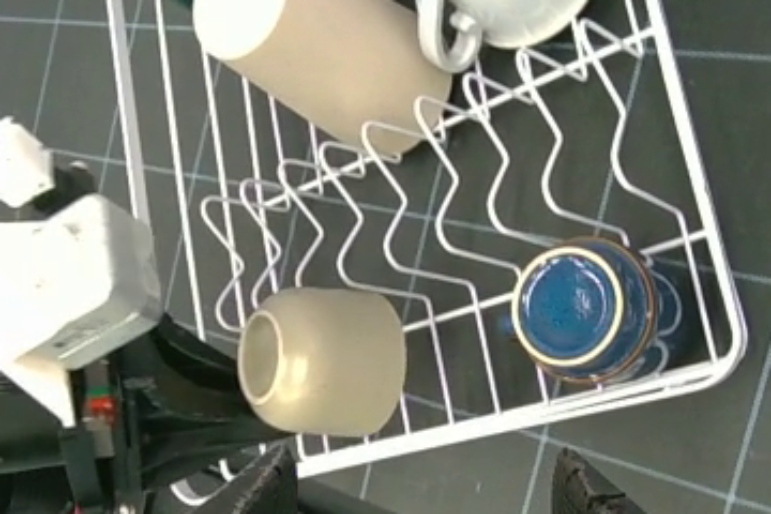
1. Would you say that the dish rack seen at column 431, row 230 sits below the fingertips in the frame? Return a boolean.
false
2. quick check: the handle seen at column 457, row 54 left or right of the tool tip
right
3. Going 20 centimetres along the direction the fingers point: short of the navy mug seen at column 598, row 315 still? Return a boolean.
false
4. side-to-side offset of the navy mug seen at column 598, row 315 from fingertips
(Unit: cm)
6.7 right
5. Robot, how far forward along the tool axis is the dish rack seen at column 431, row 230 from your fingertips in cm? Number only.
30.6
